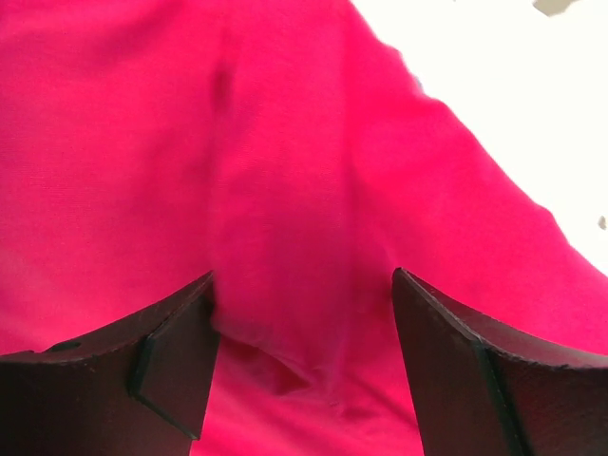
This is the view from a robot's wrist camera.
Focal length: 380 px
<question>How far should I advance the hand so its fingertips are level with the fabric at 248,140 (millimeters)? Tell me briefly.</question>
<answer>30 mm.</answer>
<question>Operator check: the fabric at 248,140 left or right of TCP? Tell me briefly.</question>
<answer>Should be left.</answer>
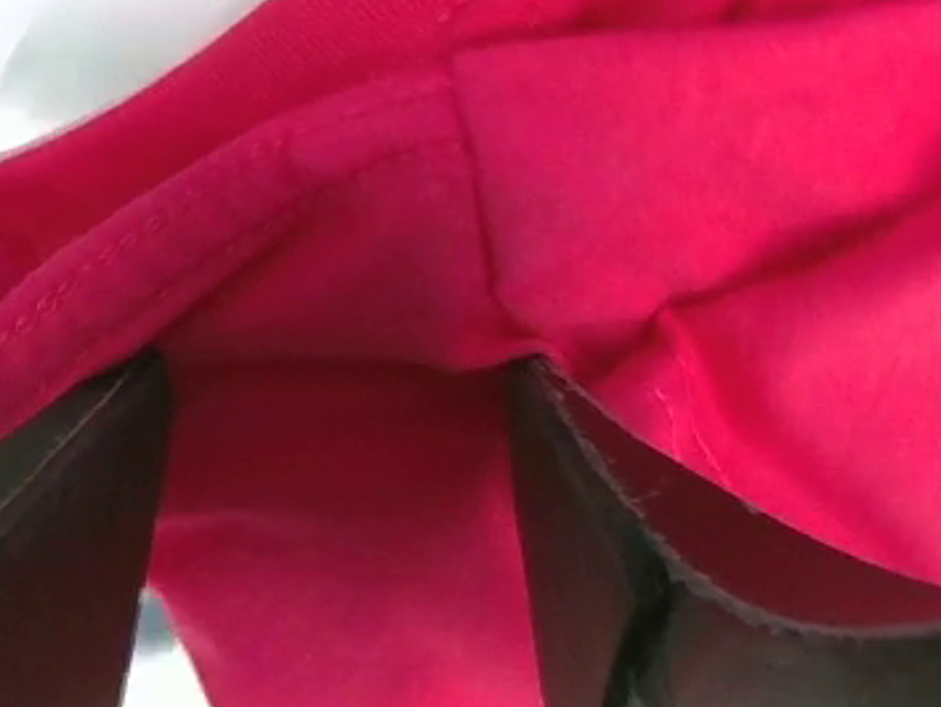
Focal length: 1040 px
<question>How far should I advance the hand so its fingertips are level with the fabric at 756,73 (millimeters)? Tell me briefly.</question>
<answer>21 mm.</answer>
<question>Operator check: the fabric at 756,73 left or right of TCP? Tell me briefly.</question>
<answer>Should be right.</answer>
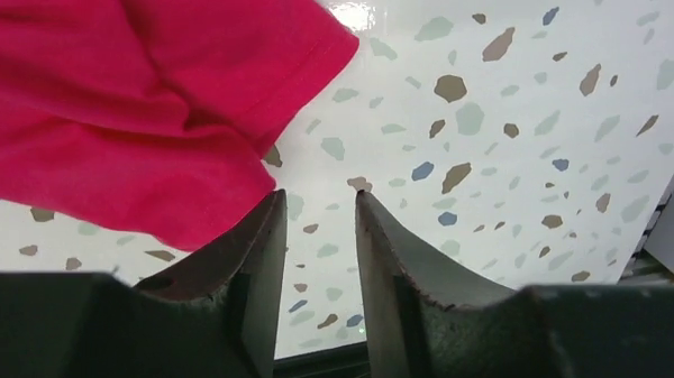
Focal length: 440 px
<question>How far should I advance the hand so its fingertips are level with the cloth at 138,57 (millimeters)? Tell me briefly.</question>
<answer>73 mm.</answer>
<question>Operator check: the cloth left or right of TCP? Tell me briefly.</question>
<answer>Should be left.</answer>
